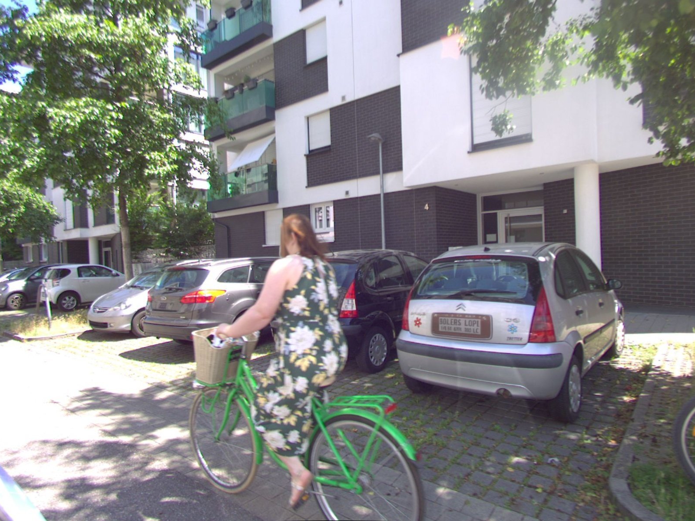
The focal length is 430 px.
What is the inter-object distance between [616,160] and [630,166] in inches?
39.2

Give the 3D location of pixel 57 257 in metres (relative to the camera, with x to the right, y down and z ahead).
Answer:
(-20.26, -0.20, 29.85)

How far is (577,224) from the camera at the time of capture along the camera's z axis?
10912mm

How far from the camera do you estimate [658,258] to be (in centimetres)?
942

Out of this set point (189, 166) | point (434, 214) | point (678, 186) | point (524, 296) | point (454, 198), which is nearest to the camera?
point (524, 296)

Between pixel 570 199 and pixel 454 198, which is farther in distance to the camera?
pixel 454 198

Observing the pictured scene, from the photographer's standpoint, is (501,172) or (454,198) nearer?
(501,172)

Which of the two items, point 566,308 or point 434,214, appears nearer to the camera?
point 566,308

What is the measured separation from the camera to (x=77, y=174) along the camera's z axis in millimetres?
9894

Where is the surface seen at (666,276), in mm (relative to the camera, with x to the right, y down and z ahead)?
(6748, 324, 9320)

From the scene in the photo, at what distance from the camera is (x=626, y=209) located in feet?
32.6

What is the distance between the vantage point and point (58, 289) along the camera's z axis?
45.0 ft

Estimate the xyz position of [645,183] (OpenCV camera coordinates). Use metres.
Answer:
(6.50, -1.64, 9.59)

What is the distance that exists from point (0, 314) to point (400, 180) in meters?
14.3

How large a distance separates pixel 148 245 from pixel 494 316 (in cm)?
2355

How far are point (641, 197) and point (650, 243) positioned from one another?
3.32 ft

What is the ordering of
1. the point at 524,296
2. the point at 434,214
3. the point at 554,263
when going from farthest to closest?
the point at 434,214
the point at 554,263
the point at 524,296

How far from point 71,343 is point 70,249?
24481 millimetres

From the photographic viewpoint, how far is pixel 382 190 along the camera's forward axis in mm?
12253

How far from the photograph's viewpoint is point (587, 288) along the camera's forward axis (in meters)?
4.35

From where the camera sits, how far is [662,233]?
9.36 m

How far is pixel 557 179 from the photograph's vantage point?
11.3 metres

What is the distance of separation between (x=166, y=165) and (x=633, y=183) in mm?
10703
